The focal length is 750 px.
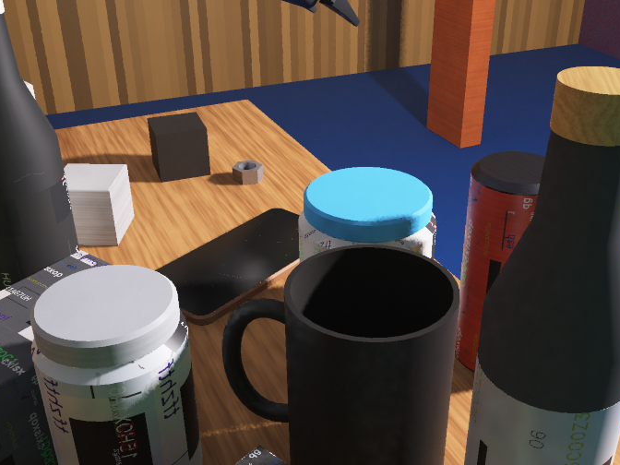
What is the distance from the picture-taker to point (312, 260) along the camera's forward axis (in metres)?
0.373

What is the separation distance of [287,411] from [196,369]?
100mm

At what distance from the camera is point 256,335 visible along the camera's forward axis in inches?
19.94

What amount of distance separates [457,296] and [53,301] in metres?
0.185

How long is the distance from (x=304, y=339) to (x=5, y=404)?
0.152 metres

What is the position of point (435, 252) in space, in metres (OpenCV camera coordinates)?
(0.364, 0.057, 2.161)

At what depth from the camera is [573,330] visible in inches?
10.22

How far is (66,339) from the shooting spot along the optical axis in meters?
0.319

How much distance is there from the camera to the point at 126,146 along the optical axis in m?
0.800

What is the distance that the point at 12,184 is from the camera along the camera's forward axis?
43.0 cm

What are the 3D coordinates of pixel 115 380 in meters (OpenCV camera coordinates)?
(-0.084, 0.064, 0.325)

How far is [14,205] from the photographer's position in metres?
0.436

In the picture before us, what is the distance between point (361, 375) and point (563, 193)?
0.401 ft

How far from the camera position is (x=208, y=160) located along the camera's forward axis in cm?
72.6

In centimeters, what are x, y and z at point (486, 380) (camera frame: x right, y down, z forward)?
(6.9, 5.8, 29.1)

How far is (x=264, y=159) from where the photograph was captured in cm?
76.6

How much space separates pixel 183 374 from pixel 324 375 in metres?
0.069
